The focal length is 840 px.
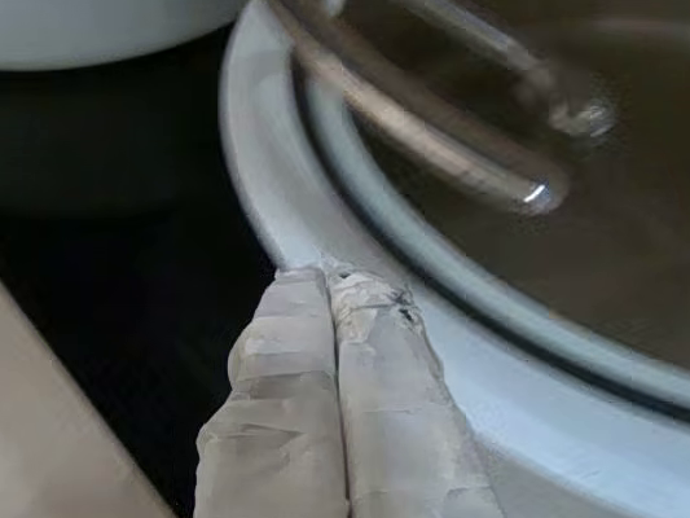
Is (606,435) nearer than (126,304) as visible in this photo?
Yes

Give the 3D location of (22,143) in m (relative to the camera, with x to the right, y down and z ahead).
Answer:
(-0.167, -0.060, 0.423)

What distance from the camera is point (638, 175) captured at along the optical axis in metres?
0.377

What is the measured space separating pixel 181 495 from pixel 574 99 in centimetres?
17.9

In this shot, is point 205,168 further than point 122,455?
Yes

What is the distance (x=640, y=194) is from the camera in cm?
37.0

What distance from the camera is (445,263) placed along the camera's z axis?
0.206 meters

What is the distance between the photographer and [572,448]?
174 mm

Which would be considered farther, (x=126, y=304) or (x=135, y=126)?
(x=135, y=126)

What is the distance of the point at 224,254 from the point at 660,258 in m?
0.181

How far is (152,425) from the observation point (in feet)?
1.003

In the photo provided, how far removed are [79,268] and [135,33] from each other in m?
0.158

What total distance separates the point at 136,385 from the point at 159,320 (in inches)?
1.31

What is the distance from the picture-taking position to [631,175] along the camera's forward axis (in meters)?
0.376

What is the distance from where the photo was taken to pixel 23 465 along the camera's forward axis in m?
0.294

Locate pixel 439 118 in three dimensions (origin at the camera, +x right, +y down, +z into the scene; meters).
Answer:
(0.018, -0.027, 0.170)

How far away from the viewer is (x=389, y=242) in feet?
0.698

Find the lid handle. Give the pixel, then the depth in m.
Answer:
(414, 108), 0.170 m
